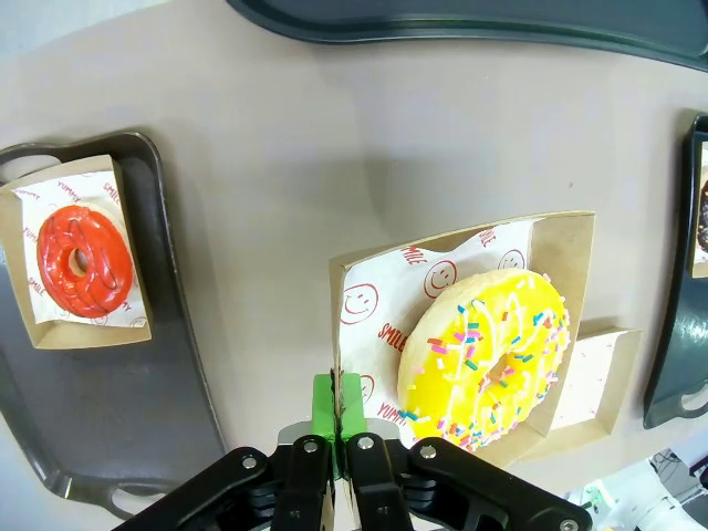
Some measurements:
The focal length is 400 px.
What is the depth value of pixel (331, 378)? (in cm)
13.7 cm.
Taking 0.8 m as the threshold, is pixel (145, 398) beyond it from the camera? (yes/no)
No.
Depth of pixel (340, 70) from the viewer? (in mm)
274 mm.
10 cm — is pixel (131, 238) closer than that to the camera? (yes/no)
No.
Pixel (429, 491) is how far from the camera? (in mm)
90 mm.
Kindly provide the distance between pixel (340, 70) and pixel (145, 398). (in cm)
33.7 cm.
